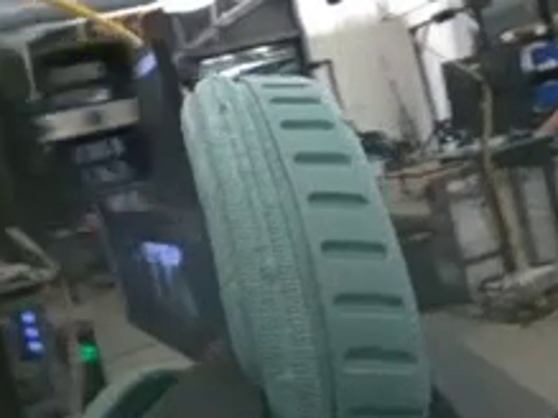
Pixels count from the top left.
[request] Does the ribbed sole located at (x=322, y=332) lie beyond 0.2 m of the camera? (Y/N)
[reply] N.
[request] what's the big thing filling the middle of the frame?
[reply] a pale green ribbed sole-like object
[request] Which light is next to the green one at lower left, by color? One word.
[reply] Blue
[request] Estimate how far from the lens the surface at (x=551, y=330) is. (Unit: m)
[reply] 4.33 m.
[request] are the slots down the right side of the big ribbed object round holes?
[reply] No, they're elongated horizontal slots.
